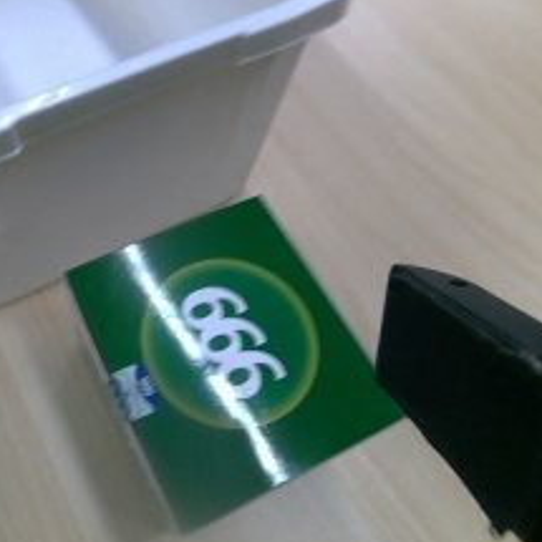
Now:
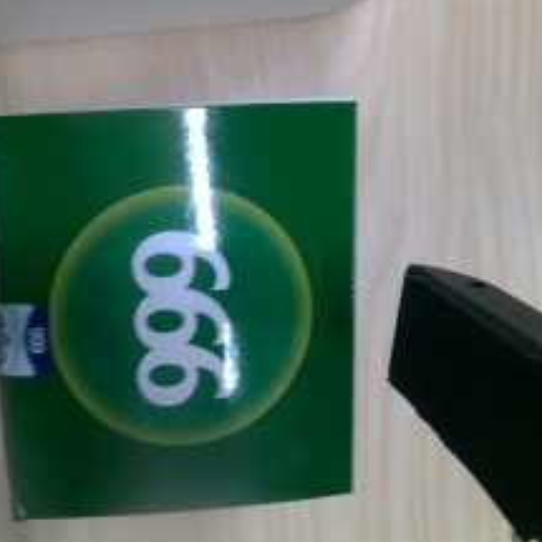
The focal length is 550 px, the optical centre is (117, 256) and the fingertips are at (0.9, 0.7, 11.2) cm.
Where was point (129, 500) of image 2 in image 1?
[238, 477]
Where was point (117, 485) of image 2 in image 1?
[226, 468]
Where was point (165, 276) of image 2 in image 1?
[207, 316]
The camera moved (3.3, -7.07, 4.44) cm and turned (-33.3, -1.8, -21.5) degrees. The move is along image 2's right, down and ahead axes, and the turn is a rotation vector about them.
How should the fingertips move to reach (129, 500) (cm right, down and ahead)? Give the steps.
In image 1: (238, 477)
Lens distortion: small
Without the rotation = (238, 477) rotated by (33.3, 1.8, 21.5) degrees = (221, 183)
Parallax in y = 183 - 500 = -317 px
Pixels from centre = 183 - 256 = -73 px
Depth = (focal length * move down - pixels from centre * move ahead) / parallax = (550 * (-7.07) - (-73) * 4.44) / (-317) = (-3888.5 - (-324.12)) / (-317) = -3564.38 / (-317) = 11.2 cm
Right of the camera = (x - centre x) * depth / focal length = (129 - 117) * 11.2 / 550 = 0.2 cm
Down from the camera = (y - centre y) * depth / focal length = (500 - 256) * 11.2 / 550 = 5.0 cm
From the fingertips = (right, down, depth) - fingertips = (0.2, 5.0, 11.2) - (0.9, 0.7, 11.2) = (-0.7, 4.3, 0.0) cm
If I closed now, would that point be between the fingertips? no
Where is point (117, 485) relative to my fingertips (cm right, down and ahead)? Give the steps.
In image 1: (226, 468)
Lens distortion: small
Without the rotation = (226, 468) rotated by (33.3, 1.8, 21.5) degrees = (215, 171)
Parallax in y = 171 - 485 = -314 px
Pixels from centre = 171 - 256 = -85 px
Depth = (focal length * move down - pixels from centre * move ahead) / parallax = (550 * (-7.07) - (-85) * 4.44) / (-314) = (-3888.5 - (-377.4)) / (-314) = -3511.1 / (-314) = 11.2 cm
Right of the camera = (x - centre x) * depth / focal length = (117 - 117) * 11.2 / 550 = 0.0 cm
Down from the camera = (y - centre y) * depth / focal length = (485 - 256) * 11.2 / 550 = 4.7 cm
From the fingertips = (right, down, depth) - fingertips = (0.0, 4.7, 11.2) - (0.9, 0.7, 11.2) = (-0.9, 4.0, 0.0) cm
If I closed now, would that point be between the fingertips? no
